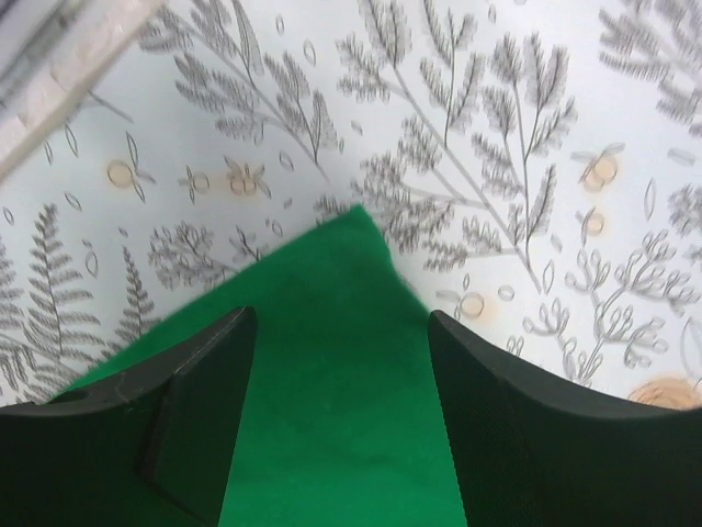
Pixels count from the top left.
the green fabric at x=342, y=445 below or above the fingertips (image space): below
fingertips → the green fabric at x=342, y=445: 5.2 centimetres
